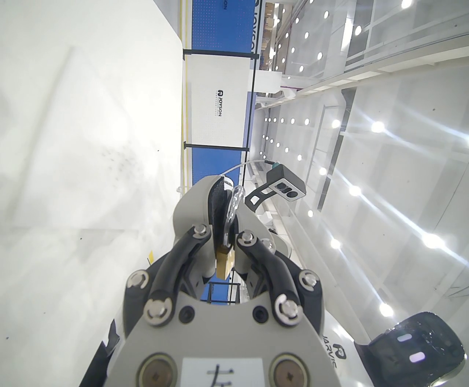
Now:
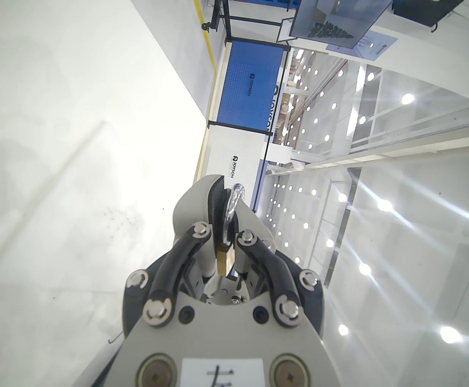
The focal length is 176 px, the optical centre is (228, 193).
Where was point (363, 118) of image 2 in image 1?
[359, 28]
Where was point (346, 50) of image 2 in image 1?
out of view
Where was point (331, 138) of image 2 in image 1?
[324, 55]
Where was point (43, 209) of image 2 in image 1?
[42, 150]
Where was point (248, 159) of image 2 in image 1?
[235, 93]
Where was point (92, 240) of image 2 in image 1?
[99, 181]
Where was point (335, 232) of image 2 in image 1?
[328, 159]
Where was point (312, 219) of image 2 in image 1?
[306, 150]
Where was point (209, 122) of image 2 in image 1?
[183, 51]
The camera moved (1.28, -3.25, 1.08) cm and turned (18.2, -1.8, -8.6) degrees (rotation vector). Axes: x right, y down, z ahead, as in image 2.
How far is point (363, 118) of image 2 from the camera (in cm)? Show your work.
In image 1: (359, 28)
Lens distortion: too large to triangulate
Estimated depth ~ 407.6 cm
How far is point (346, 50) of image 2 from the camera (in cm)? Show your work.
In image 1: out of view, so can't triangulate
Estimated depth ~ 249.7 cm
